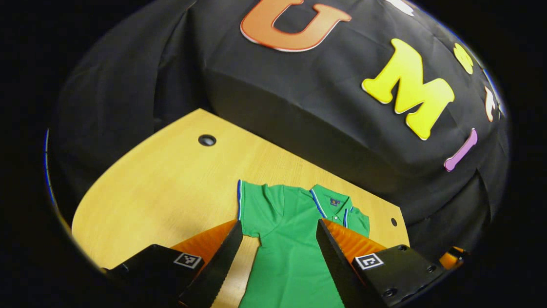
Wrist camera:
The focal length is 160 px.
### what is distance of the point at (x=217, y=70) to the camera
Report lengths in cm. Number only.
39.6

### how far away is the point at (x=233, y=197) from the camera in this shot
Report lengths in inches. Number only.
13.4

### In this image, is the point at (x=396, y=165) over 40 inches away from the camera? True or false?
False

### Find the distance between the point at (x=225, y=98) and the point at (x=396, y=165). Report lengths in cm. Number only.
68.7

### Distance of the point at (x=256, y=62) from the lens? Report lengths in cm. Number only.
36.9

